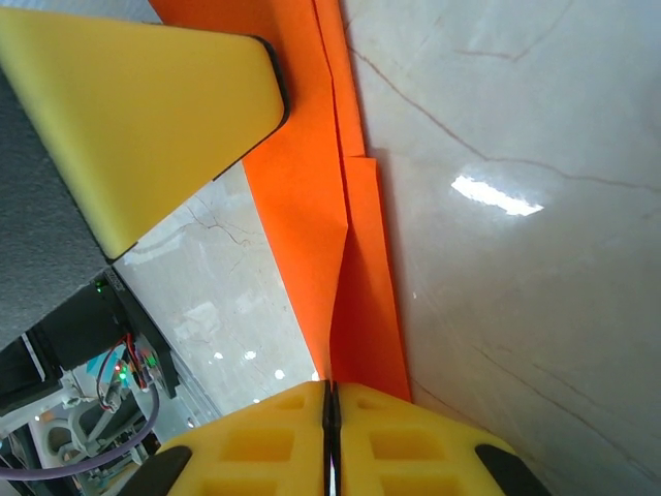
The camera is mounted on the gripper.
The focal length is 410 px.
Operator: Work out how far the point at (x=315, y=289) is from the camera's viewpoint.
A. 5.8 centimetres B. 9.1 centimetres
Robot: B
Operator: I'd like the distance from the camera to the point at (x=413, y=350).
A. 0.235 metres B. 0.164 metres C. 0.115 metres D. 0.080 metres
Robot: D
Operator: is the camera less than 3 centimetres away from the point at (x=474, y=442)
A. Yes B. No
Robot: B
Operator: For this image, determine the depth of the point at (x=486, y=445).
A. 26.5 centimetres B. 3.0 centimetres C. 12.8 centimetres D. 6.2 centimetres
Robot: D
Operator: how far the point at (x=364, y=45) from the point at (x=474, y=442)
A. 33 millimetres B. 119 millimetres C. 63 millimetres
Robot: C
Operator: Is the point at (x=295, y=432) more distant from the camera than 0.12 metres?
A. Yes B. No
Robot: B
